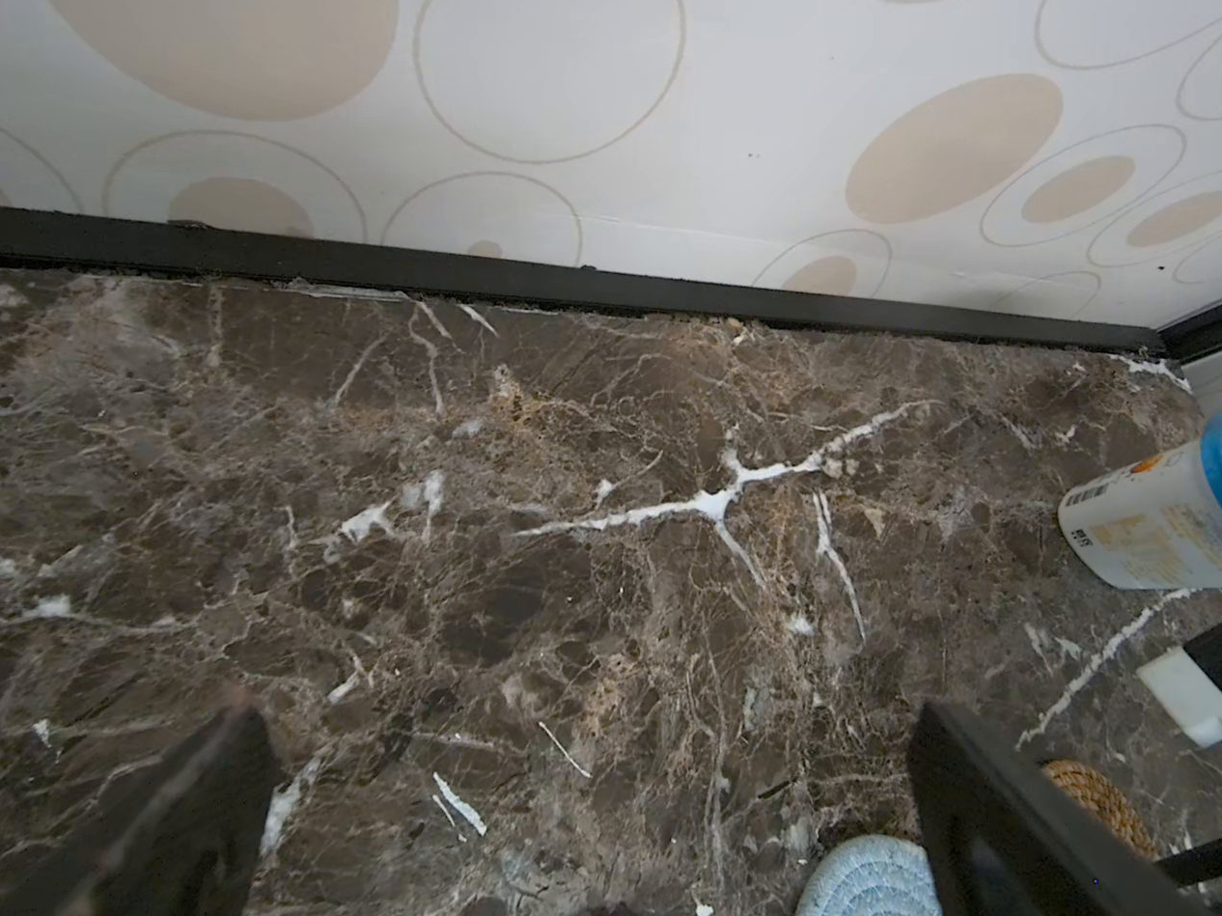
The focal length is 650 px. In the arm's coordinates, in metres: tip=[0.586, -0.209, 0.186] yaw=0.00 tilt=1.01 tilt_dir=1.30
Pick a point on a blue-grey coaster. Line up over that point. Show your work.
Blue-grey coaster: pixel (868, 908)
Spot straight below the gripper: (410, 744)
Error right in the picture ≈ 0.190 m
Error up in the picture ≈ -0.057 m
Picture right, in the arm's axes = (cos(yaw), sin(yaw)) = (cos(0.00), sin(0.00)) = (1.000, 0.000)
Picture up, in the arm's axes = (-sin(yaw), cos(yaw)) = (0.000, 1.000)
Move = error right × picture right + error up × picture up = 0.190 × (1.000, 0.000) + (-0.057) × (0.000, 1.000) = (0.190, -0.057) m
Target = tip + move = (0.586, -0.209) + (0.190, -0.057) = (0.776, -0.266) m
Length of the move = √(0.190² + (-0.057)²) = 0.198 m
Lined up before the move (within 0.02 m)? 0.198 ≥ 0.02, so no
